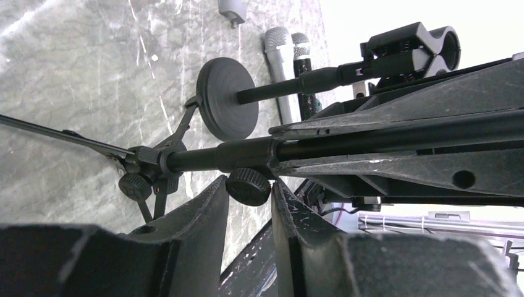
What is the depth of the microphone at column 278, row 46 relative to the ribbed knob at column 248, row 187, as seen from the camera: closer or farther?
1: closer
2: farther
Answer:
2
For moving the ribbed knob to the microphone, state the direction in the image: up or down.
1: down
2: up
Answer:
2
Does the ribbed knob measure narrower than 5 centimetres?
1: No
2: Yes
Answer:
2
